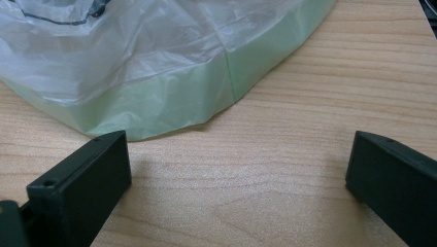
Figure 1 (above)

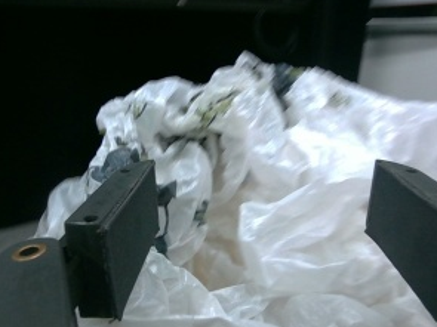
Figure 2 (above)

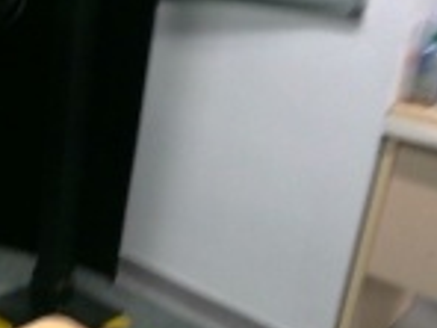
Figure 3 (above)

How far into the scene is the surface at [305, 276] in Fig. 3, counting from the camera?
About 168.9 cm.
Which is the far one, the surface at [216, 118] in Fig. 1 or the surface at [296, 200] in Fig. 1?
The surface at [216, 118] in Fig. 1 is the farther one.
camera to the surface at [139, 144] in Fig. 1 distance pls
Roughly 10.9 cm.
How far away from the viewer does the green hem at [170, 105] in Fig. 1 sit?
About 10.8 cm from the camera.
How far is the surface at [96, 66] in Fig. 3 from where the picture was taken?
Close to 158.8 cm.
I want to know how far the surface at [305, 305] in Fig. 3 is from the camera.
Looks like 170.4 cm.
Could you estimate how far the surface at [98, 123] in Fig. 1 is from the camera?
It's roughly 10.8 cm from the lens.
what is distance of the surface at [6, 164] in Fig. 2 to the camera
It's roughly 127.5 cm from the lens.
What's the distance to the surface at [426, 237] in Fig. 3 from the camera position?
Close to 153.5 cm.
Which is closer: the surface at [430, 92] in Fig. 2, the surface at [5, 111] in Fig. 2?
Going with the surface at [5, 111] in Fig. 2.
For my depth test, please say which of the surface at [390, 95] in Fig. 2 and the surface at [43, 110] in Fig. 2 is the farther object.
The surface at [390, 95] in Fig. 2 is more distant.
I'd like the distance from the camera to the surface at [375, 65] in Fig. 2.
162.3 cm, roughly.
